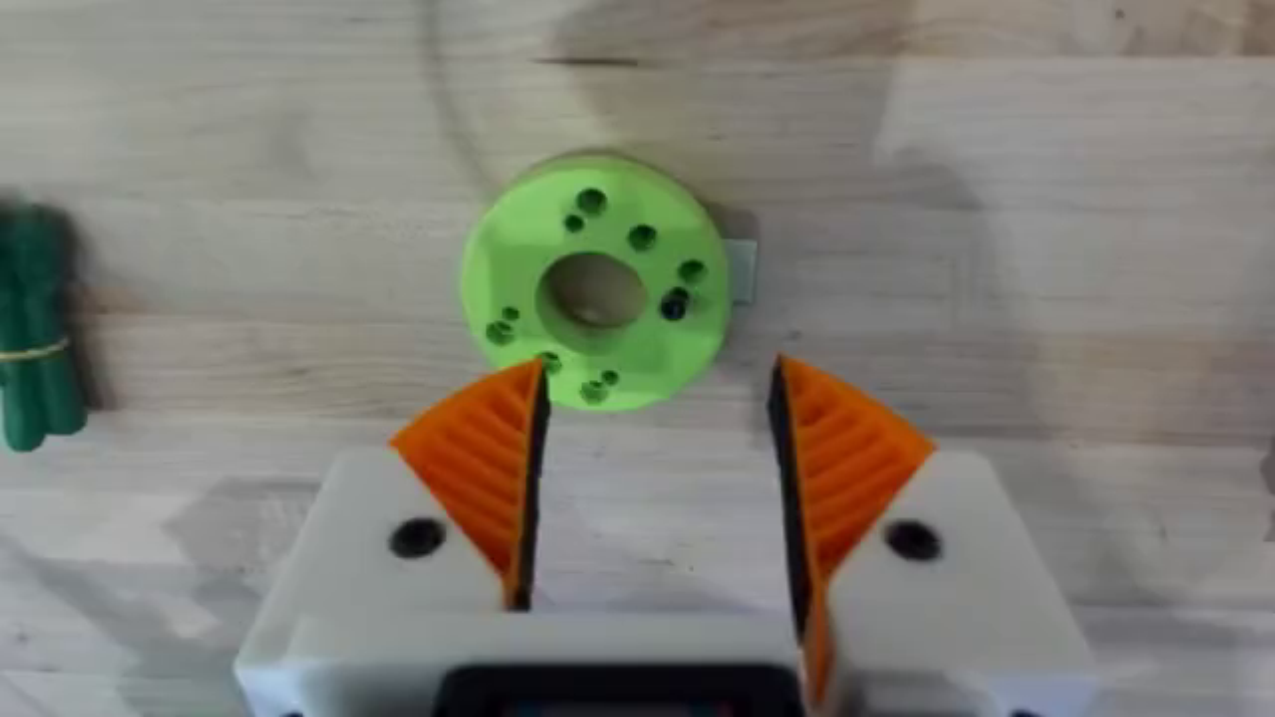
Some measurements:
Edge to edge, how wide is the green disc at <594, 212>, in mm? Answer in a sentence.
Edge to edge, the green disc at <594, 212> spans 86 millimetres.
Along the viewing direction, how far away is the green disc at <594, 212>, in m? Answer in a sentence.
Along the camera's viewing axis, the green disc at <594, 212> is 0.225 metres out.
